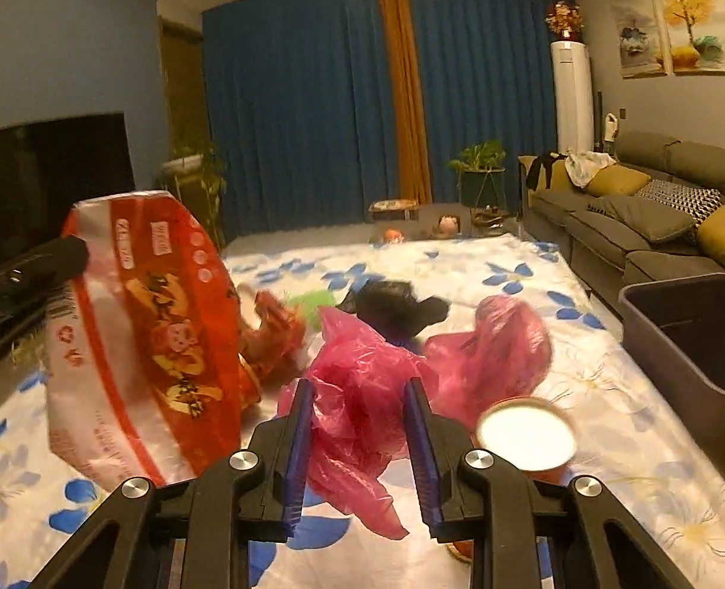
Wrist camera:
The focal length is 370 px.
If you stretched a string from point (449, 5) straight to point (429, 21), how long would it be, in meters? ~0.27 meters.
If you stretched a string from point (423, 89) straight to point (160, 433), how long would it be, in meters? ~3.37 meters.
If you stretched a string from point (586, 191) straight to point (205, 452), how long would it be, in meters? ~2.73 meters.
